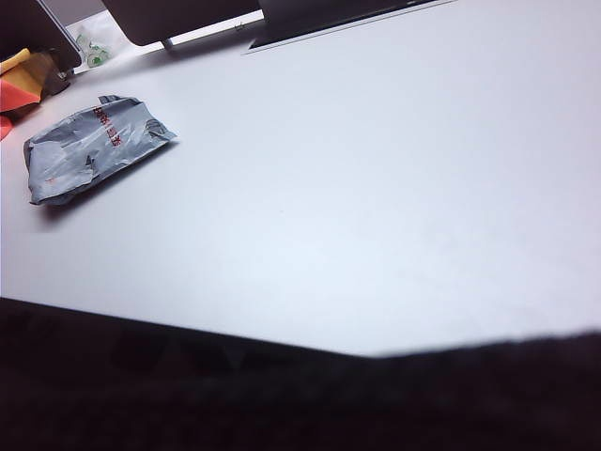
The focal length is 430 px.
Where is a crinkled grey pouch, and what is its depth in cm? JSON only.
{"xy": [100, 140], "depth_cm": 69.6}
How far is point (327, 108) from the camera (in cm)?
56.2
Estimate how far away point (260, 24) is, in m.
0.951
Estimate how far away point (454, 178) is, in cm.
38.0
